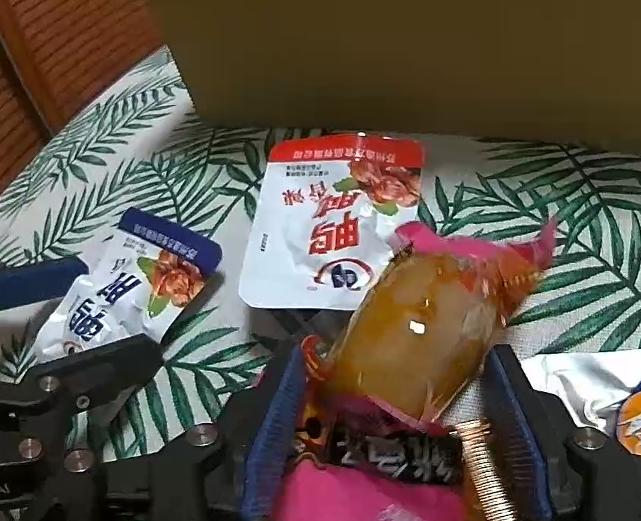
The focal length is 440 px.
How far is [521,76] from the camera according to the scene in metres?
0.16

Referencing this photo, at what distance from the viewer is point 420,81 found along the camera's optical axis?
18.2 centimetres

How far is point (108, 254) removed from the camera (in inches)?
7.33

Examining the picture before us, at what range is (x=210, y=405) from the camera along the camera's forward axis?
0.463ft

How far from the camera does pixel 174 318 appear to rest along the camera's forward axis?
6.42 inches

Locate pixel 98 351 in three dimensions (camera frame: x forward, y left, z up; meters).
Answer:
(0.134, 0.077, -0.031)

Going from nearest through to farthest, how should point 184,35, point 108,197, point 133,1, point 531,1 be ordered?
point 531,1 → point 184,35 → point 108,197 → point 133,1

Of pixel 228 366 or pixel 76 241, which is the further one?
pixel 76 241

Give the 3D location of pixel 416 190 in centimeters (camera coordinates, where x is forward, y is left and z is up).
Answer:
(16.2, -3.6, 2.7)

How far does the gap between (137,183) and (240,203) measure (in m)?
0.09

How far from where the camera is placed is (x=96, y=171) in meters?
0.28

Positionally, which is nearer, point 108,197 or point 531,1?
point 531,1

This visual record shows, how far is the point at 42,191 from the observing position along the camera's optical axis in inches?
11.60

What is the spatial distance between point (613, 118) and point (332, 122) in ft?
0.46

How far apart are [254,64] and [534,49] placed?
0.455ft

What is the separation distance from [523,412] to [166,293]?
135 mm

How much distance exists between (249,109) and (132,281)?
0.408 ft

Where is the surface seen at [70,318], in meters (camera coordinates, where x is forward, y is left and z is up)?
(0.162, 0.107, -0.025)

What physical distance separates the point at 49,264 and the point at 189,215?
3.03 inches

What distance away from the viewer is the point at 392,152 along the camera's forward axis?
172 millimetres

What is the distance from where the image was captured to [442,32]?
0.16 meters

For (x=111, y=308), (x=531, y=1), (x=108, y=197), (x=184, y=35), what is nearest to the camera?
(x=531, y=1)
